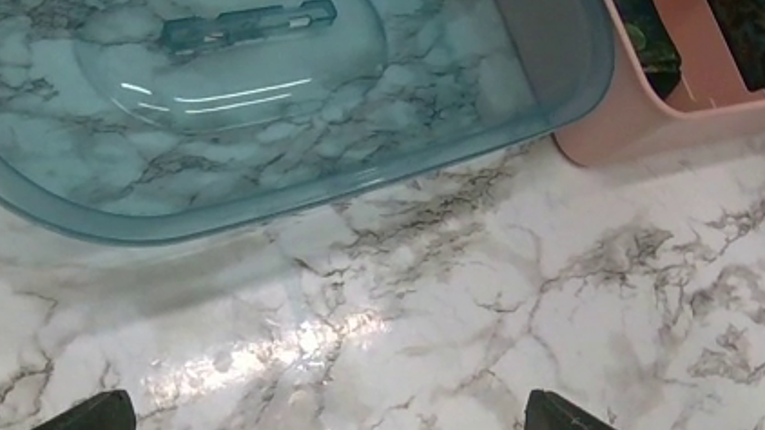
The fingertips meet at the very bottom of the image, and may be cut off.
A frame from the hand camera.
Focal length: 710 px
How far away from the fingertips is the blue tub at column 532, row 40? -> 385 mm
